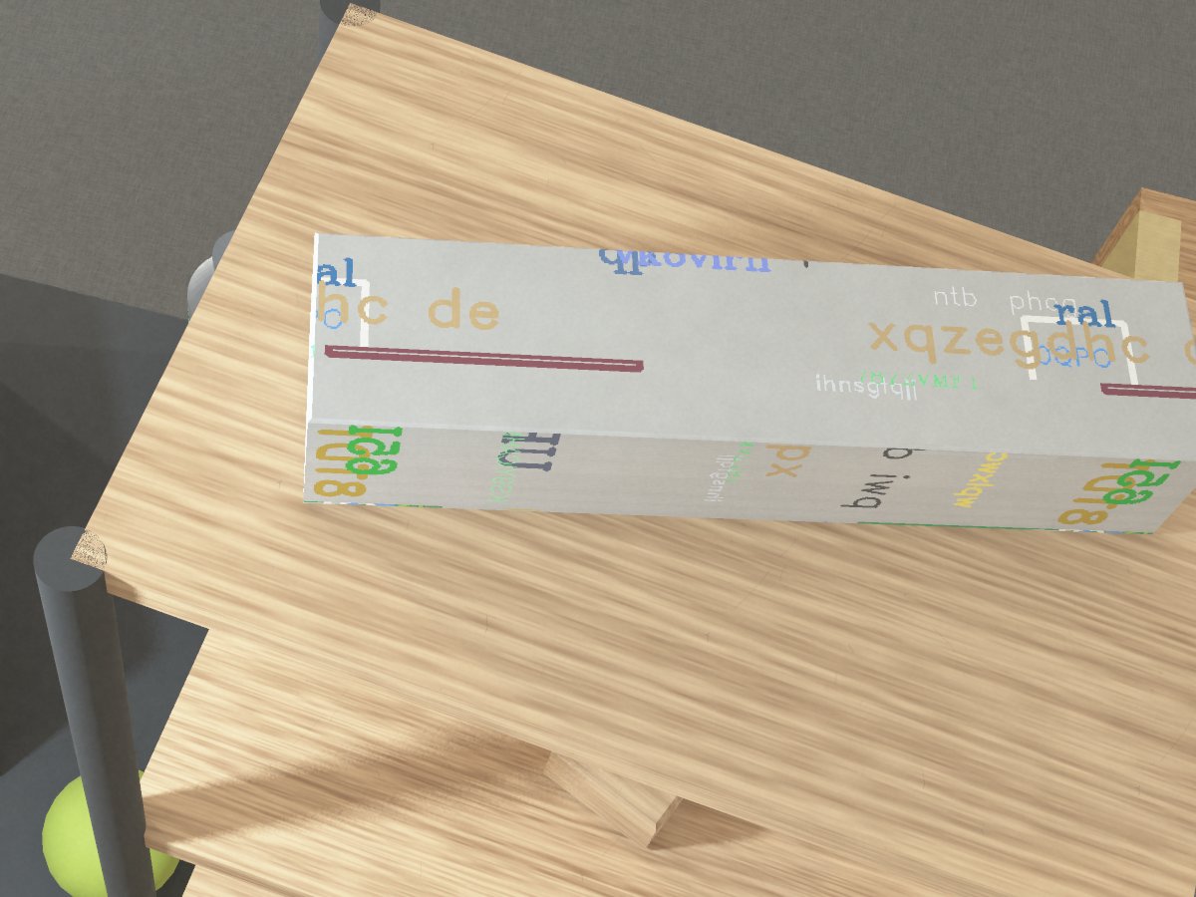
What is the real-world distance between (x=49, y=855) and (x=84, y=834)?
0.080 ft

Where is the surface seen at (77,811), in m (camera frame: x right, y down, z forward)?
(-0.245, 0.171, 0.946)

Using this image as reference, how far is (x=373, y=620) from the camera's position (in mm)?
440

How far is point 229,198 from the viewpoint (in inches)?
84.23

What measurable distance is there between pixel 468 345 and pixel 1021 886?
0.167 m

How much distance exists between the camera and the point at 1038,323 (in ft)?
1.498

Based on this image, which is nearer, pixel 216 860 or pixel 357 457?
pixel 357 457

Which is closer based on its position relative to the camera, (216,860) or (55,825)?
(216,860)

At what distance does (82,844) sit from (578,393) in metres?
0.596

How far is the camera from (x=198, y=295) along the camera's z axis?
41.03 inches

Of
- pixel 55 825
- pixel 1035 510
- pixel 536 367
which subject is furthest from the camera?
pixel 55 825

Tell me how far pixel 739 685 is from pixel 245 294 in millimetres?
148

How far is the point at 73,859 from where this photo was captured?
941 millimetres

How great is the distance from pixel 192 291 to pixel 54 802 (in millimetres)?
270

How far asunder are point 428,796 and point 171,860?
380 mm

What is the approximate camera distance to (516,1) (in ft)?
7.631

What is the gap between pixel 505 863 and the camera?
2.026ft

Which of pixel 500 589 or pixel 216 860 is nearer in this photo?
pixel 500 589

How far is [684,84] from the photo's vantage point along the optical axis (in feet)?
7.568

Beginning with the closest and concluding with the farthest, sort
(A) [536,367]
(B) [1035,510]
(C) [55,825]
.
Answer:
(A) [536,367] → (B) [1035,510] → (C) [55,825]

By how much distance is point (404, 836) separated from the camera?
2.023 feet

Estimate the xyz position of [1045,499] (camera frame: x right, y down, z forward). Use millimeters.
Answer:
(103, 12, 462)

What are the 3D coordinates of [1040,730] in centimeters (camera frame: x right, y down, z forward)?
(10.0, 6.3, 45.3)
